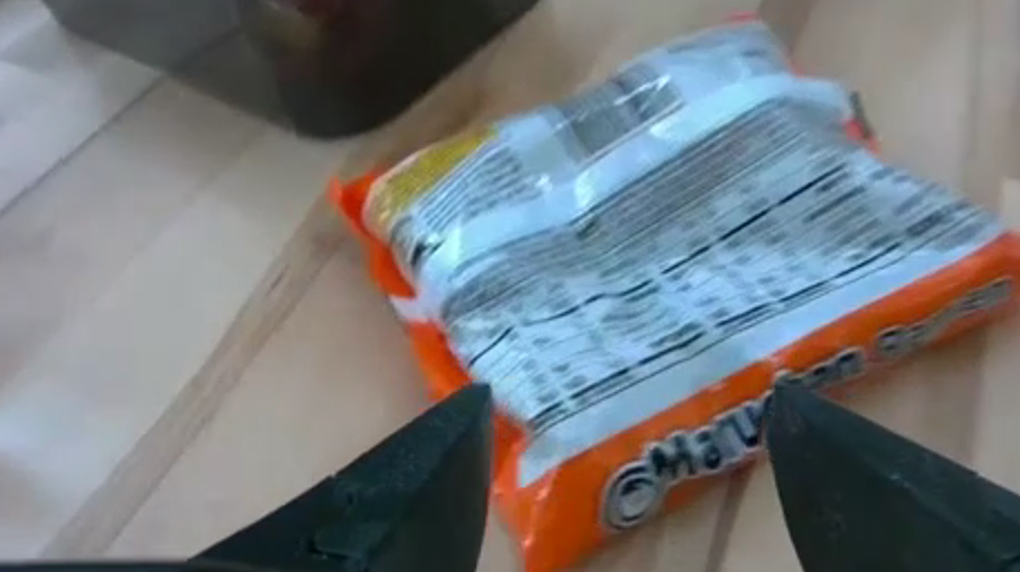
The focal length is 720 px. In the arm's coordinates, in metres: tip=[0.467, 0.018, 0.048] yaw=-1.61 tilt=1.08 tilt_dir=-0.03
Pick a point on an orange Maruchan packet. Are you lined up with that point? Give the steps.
Orange Maruchan packet: pixel (695, 294)
Where the gripper would land if it went straight down: (624, 520)
Gap right in the picture ~ 0.017 m
Gap up in the picture ~ 0.046 m
Picture right, in the arm's axes = (cos(yaw), sin(yaw)) = (cos(-1.61), sin(-1.61)) = (-0.039, -0.999)
Picture up, in the arm's axes = (-sin(yaw), cos(yaw)) = (0.999, -0.039)
Move = gap right * picture right + gap up * picture up = 0.017 * (-0.039, -0.999) + 0.046 * (0.999, -0.039) = (0.045, -0.019) m
Goal = tip + move = (0.467, 0.018) + (0.045, -0.019) = (0.512, -0.001) m
Distance to move = sqrt(0.045**2 + (-0.019)**2) = 0.049 m
Lined up (within 0.02 m)? 0.049 >= 0.02, so no
